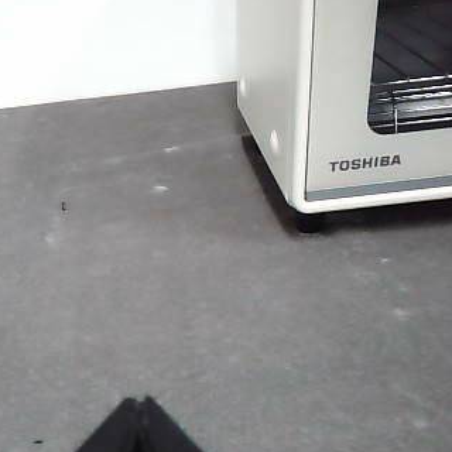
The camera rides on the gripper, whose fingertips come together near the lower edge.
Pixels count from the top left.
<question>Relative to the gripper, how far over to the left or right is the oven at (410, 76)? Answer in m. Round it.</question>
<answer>The lateral move that lines the hand up with the oven at (410, 76) is 0.15 m to the right.</answer>
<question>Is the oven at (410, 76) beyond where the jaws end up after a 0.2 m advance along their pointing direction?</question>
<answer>Yes</answer>
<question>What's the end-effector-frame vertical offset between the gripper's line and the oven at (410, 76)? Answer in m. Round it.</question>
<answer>According to the wrist camera, the oven at (410, 76) sits relative to the claw's center line at 0.06 m up.</answer>
